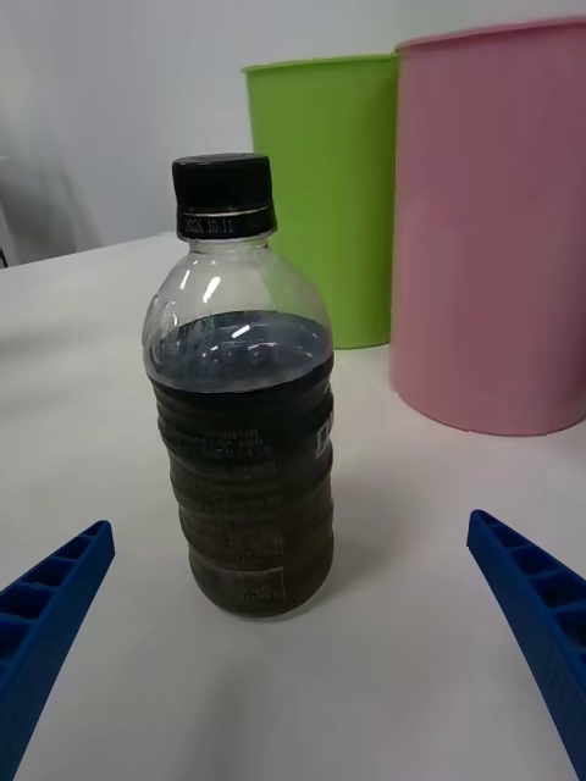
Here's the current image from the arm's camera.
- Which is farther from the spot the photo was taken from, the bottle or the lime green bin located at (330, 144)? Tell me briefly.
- It's the lime green bin.
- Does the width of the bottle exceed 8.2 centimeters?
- No
